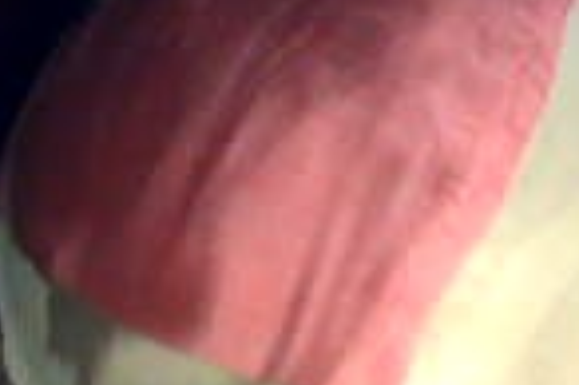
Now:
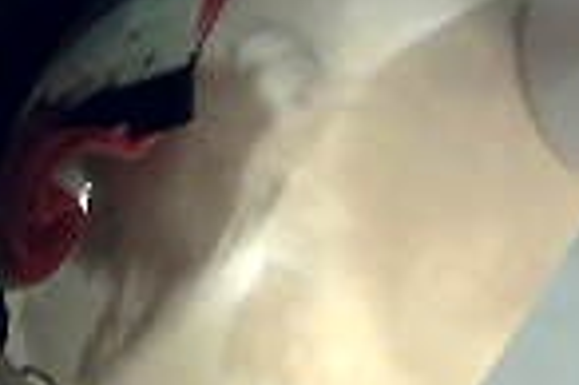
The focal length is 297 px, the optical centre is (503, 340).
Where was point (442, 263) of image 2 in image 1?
out of view
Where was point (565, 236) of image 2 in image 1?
out of view
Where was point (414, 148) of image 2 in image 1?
out of view
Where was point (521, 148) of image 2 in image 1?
out of view
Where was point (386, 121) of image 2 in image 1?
out of view
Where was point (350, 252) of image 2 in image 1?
out of view
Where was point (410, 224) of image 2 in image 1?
out of view
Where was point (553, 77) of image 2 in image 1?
out of view
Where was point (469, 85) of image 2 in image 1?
out of view
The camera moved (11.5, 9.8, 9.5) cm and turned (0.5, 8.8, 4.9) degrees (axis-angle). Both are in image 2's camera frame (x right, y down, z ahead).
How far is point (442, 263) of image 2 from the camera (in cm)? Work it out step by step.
In image 1: out of view, so can't triangulate
Depth ~ 17.7 cm
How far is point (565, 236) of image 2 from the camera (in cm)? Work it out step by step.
In image 1: out of view, so can't triangulate
Depth ~ 24.4 cm
